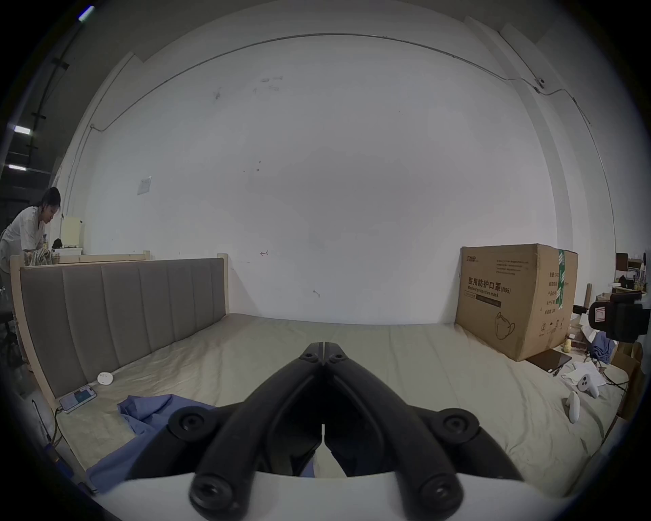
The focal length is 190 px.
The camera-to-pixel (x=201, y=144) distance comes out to 116.5 centimeters.
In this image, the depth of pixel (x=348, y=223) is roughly 110.5 centimeters.
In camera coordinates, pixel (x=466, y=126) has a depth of 98.9 centimeters.
